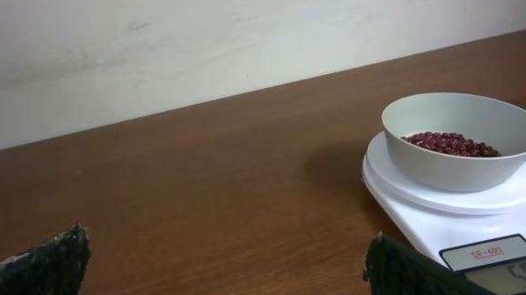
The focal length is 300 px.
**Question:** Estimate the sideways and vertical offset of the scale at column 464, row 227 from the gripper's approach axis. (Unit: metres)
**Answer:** Right: 0.195 m, then down: 0.101 m.

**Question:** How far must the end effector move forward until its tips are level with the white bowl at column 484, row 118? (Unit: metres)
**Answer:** 0.205 m.

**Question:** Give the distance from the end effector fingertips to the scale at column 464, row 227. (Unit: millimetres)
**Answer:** 250 mm.

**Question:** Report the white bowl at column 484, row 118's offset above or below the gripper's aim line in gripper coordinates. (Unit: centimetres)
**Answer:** Down: 3.6 cm.

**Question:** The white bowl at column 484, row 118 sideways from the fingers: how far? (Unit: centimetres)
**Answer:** Right: 25.1 cm.

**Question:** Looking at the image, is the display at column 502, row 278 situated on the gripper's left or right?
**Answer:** Right.

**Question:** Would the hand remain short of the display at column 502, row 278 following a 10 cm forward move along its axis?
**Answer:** Nope.

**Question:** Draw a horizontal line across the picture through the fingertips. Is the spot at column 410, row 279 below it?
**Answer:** Yep.

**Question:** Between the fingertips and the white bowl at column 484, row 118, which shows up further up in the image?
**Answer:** The white bowl at column 484, row 118.

